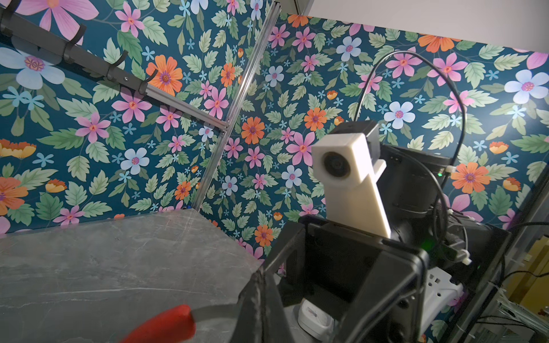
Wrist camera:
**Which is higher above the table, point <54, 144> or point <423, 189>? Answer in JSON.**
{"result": "point <423, 189>"}

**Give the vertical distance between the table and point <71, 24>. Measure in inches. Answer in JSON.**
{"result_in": 17.3}

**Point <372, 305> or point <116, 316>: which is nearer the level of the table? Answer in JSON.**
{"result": "point <116, 316>"}

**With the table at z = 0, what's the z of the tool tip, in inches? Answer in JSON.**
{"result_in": 13.3}

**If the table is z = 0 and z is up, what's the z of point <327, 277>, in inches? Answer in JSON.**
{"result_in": 12.7}

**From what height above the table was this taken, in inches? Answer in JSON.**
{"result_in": 15.6}

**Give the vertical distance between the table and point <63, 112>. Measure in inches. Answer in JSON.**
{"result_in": 10.5}

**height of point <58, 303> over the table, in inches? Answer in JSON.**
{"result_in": 0.0}

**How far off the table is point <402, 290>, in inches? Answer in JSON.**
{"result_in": 14.2}

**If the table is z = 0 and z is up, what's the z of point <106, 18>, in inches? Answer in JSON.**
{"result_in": 19.1}

